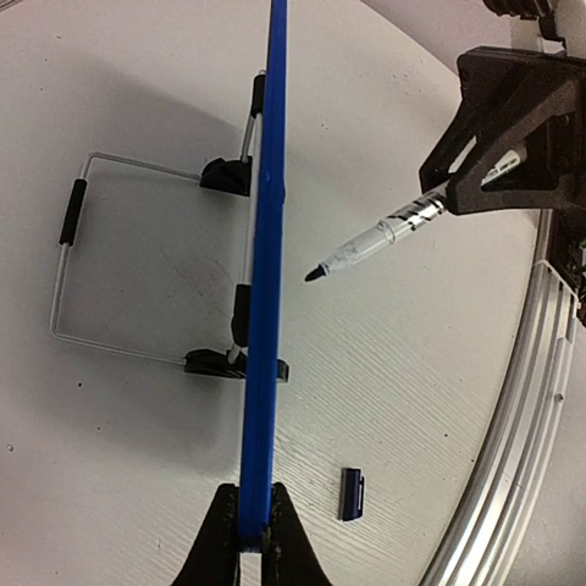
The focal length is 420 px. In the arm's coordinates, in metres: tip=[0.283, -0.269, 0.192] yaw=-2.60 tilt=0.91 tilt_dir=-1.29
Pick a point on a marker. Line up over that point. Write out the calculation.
Marker: pixel (416, 214)
Going straight down, the gripper lands at: (168, 471)
Gap right in the image ≈ 0.062 m
Gap up in the image ≈ 0.093 m
Image right, in the arm's axes = (cos(yaw), sin(yaw)) = (cos(-2.60), sin(-2.60)) = (-0.857, -0.516)
Image up, in the arm's axes = (-sin(yaw), cos(yaw)) = (0.516, -0.857)
Move = gap right * image right + gap up * image up = 0.062 * (-0.857, -0.516) + 0.093 * (0.516, -0.857) = (-0.005, -0.112) m
New position = tip + move = (0.283, -0.269) + (-0.005, -0.112) = (0.278, -0.381) m
Length of the move = sqrt((-0.005)^2 + (-0.112)^2) = 0.112 m
Lined up before moving (within 0.02 m)? 0.112 >= 0.02, so no
